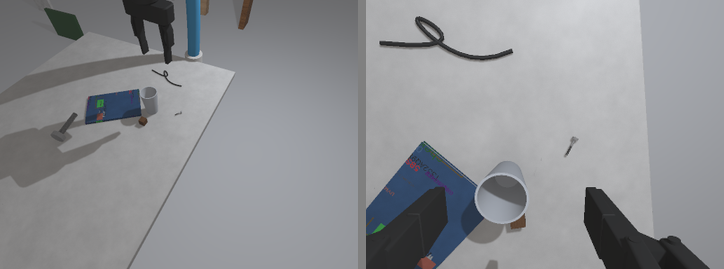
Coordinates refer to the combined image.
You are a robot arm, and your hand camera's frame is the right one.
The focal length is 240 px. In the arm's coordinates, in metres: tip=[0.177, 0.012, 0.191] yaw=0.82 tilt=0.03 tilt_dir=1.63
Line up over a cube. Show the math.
Cube: at (519, 222)
Going straight down, the gripper lands at: (520, 144)
Offset right in the image ≈ -0.004 m
Offset up in the image ≈ -0.120 m
Image right, in the arm's axes = (cos(yaw), sin(yaw)) = (cos(0.82), sin(0.82)) = (0.682, 0.731)
Image up, in the arm's axes = (-sin(yaw), cos(yaw)) = (-0.731, 0.682)
Move = offset right × image right + offset up × image up = -0.004 × (0.682, 0.731) + (-0.120) × (-0.731, 0.682) = (0.085, -0.085) m
New position = tip + move = (0.177, 0.012) + (0.085, -0.085) = (0.262, -0.073) m
Length of the move = √(0.085² + (-0.085)²) = 0.120 m
Lined up before the move (within 0.02 m)? 0.120 ≥ 0.02, so no
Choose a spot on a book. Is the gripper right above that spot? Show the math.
Book: at (411, 187)
Going straight down, the gripper lands at: (520, 144)
Offset right in the image ≈ -0.175 m
Offset up in the image ≈ -0.065 m
Image right, in the arm's axes = (cos(yaw), sin(yaw)) = (cos(0.82), sin(0.82)) = (0.682, 0.731)
Image up, in the arm's axes = (-sin(yaw), cos(yaw)) = (-0.731, 0.682)
Move = offset right × image right + offset up × image up = -0.175 × (0.682, 0.731) + (-0.065) × (-0.731, 0.682) = (-0.072, -0.172) m
New position = tip + move = (0.177, 0.012) + (-0.072, -0.172) = (0.105, -0.160) m
Length of the move = √((-0.072)² + (-0.172)²) = 0.186 m
Lined up (within 0.02 m)? 0.186 ≥ 0.02, so no
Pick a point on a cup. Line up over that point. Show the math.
Cup: at (502, 193)
Going straight down, the gripper lands at: (520, 144)
Offset right in the image ≈ -0.027 m
Offset up in the image ≈ -0.071 m
Image right, in the arm's axes = (cos(yaw), sin(yaw)) = (cos(0.82), sin(0.82)) = (0.682, 0.731)
Image up, in the arm's axes = (-sin(yaw), cos(yaw)) = (-0.731, 0.682)
Move = offset right × image right + offset up × image up = -0.027 × (0.682, 0.731) + (-0.071) × (-0.731, 0.682) = (0.033, -0.068) m
New position = tip + move = (0.177, 0.012) + (0.033, -0.068) = (0.210, -0.056) m
Length of the move = √(0.033² + (-0.068)²) = 0.076 m
Lined up before the move (within 0.02 m)? 0.076 ≥ 0.02, so no
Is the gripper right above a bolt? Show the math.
Bolt: at (571, 145)
Going straight down, the gripper lands at: (520, 144)
Offset right in the image ≈ 0.079 m
Offset up in the image ≈ -0.001 m
Image right, in the arm's axes = (cos(yaw), sin(yaw)) = (cos(0.82), sin(0.82)) = (0.682, 0.731)
Image up, in the arm's axes = (-sin(yaw), cos(yaw)) = (-0.731, 0.682)
Move = offset right × image right + offset up × image up = 0.079 × (0.682, 0.731) + (-0.001) × (-0.731, 0.682) = (0.055, 0.057) m
New position = tip + move = (0.177, 0.012) + (0.055, 0.057) = (0.232, 0.069) m
Length of the move = √(0.055² + 0.057²) = 0.079 m
Lined up (within 0.02 m)? 0.079 ≥ 0.02, so no
